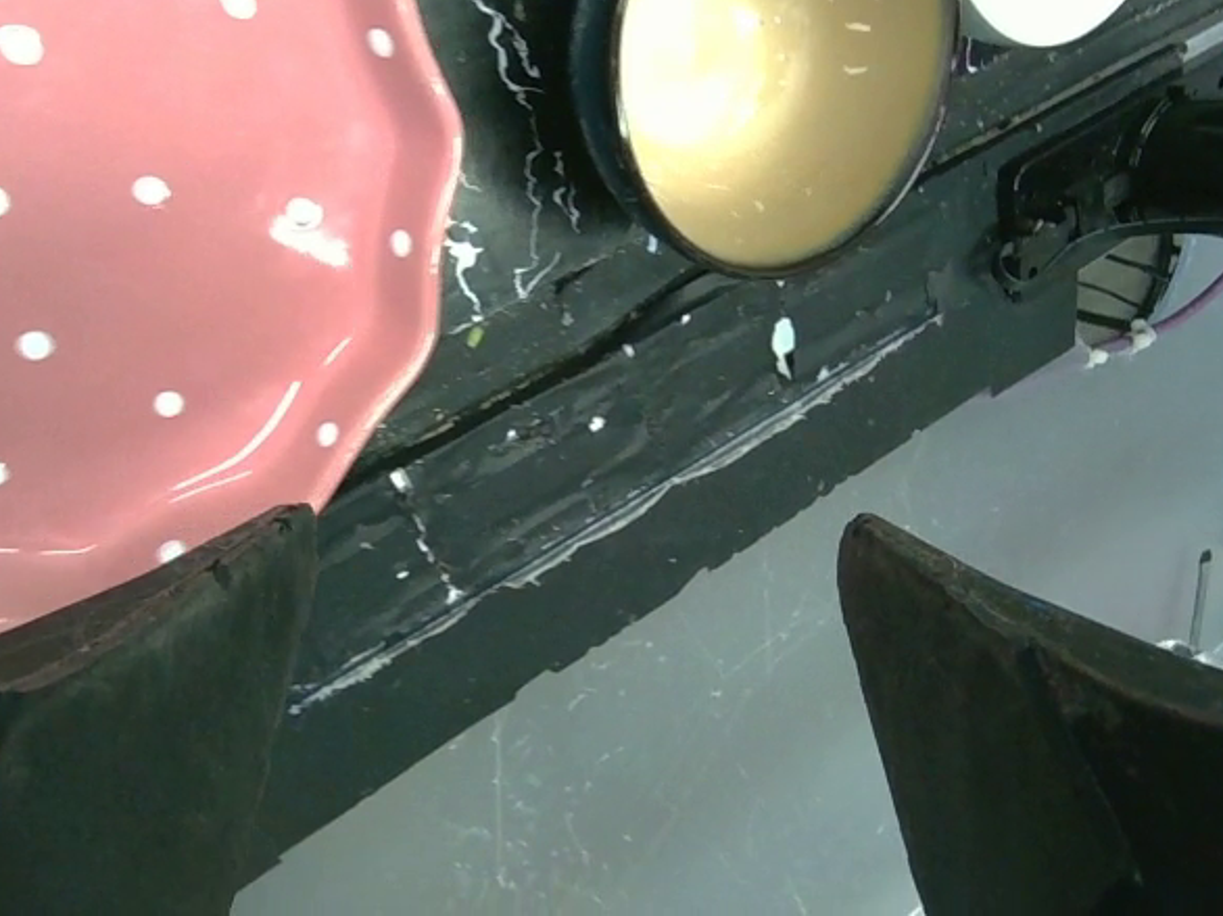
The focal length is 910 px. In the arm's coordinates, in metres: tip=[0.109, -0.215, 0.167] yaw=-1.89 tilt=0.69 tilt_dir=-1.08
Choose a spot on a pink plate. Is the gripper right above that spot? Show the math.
Pink plate: pixel (90, 149)
Spot straight below the gripper: (390, 367)
Gap right in the image: about -0.056 m
Gap up in the image: about 0.055 m
Image right, in the arm's axes = (cos(yaw), sin(yaw)) = (cos(-1.89), sin(-1.89)) = (-0.314, -0.949)
Image up, in the arm's axes = (-sin(yaw), cos(yaw)) = (0.949, -0.314)
Move = gap right * image right + gap up * image up = -0.056 * (-0.314, -0.949) + 0.055 * (0.949, -0.314) = (0.070, 0.036) m
Goal = tip + move = (0.109, -0.215) + (0.070, 0.036) = (0.179, -0.179) m
Distance to move = sqrt(0.070^2 + 0.036^2) = 0.079 m
Lined up (within 0.02 m)? 0.079 >= 0.02, so no
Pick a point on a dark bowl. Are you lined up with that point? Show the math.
Dark bowl: pixel (766, 28)
Spot straight below the gripper: (390, 367)
Gap right in the image: about 0.146 m
Gap up in the image: about 0.080 m
Image right, in the arm's axes = (cos(yaw), sin(yaw)) = (cos(-1.89), sin(-1.89)) = (-0.314, -0.949)
Image up, in the arm's axes = (-sin(yaw), cos(yaw)) = (0.949, -0.314)
Move = gap right * image right + gap up * image up = 0.146 * (-0.314, -0.949) + 0.080 * (0.949, -0.314) = (0.030, -0.164) m
Goal = tip + move = (0.109, -0.215) + (0.030, -0.164) = (0.139, -0.379) m
Distance to move = sqrt(0.030^2 + (-0.164)^2) = 0.167 m
Lined up (within 0.02 m)? 0.167 >= 0.02, so no
